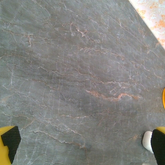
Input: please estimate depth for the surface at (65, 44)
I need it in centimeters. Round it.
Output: 25
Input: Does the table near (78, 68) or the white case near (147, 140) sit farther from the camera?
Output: white case
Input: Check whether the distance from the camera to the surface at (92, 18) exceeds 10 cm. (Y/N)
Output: Y
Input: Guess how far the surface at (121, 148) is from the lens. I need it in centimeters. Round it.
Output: 30
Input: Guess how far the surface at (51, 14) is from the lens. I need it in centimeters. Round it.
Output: 24
